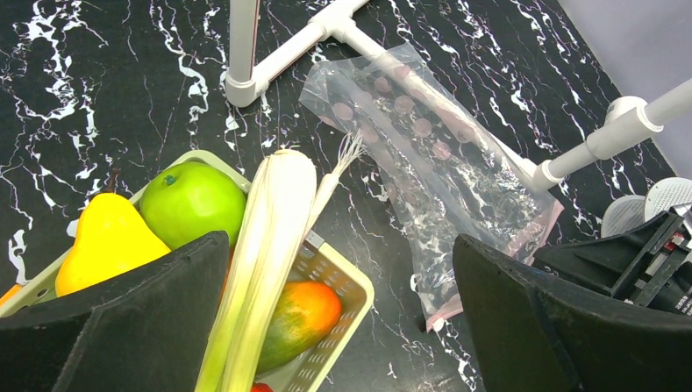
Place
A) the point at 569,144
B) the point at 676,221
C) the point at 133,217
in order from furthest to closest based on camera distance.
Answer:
the point at 569,144
the point at 676,221
the point at 133,217

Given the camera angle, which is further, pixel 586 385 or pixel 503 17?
pixel 503 17

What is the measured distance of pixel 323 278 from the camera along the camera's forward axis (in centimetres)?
36.0

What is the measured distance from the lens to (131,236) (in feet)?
0.84

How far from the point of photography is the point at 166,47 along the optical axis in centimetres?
46.5

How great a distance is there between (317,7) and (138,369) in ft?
1.89

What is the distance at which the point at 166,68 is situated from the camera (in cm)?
45.4

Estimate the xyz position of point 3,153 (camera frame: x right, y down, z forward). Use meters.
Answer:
(-0.337, -0.042, 0.367)

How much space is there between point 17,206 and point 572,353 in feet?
1.48

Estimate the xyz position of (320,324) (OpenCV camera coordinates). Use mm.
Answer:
(-22, 112, 330)

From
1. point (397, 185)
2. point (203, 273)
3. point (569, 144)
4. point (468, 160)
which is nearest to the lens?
point (203, 273)

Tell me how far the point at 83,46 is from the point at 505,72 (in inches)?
23.48

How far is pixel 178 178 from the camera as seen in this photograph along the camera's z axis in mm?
287

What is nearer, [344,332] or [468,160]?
[344,332]

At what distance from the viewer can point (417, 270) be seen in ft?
1.43

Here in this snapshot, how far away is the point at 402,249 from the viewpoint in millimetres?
442

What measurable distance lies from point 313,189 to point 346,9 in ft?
1.15

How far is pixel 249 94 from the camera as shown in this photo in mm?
433

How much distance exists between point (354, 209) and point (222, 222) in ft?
0.62

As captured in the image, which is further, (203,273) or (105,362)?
(203,273)

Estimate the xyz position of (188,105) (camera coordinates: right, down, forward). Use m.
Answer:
(-0.184, -0.106, 0.441)

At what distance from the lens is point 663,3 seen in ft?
2.10

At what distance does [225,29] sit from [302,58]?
0.350 feet
